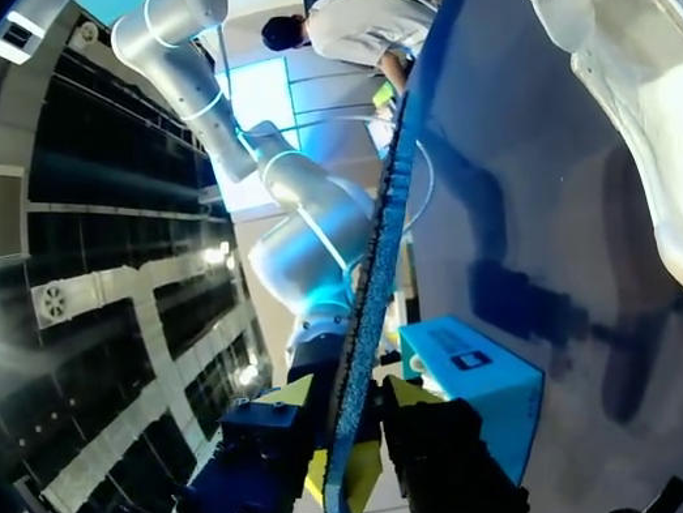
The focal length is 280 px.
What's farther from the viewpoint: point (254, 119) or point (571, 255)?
point (254, 119)
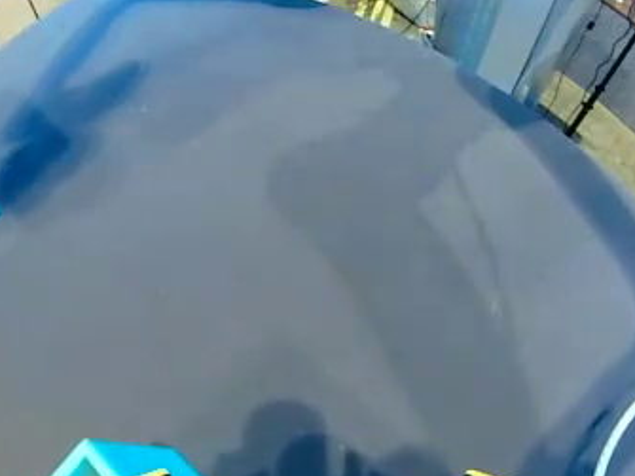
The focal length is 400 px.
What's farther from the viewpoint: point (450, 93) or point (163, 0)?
point (163, 0)
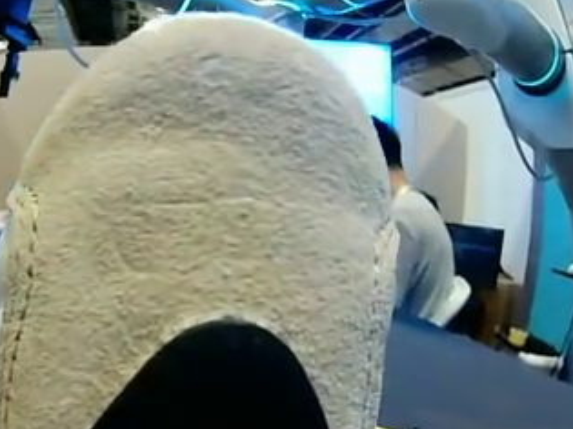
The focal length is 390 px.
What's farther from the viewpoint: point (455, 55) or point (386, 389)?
point (455, 55)
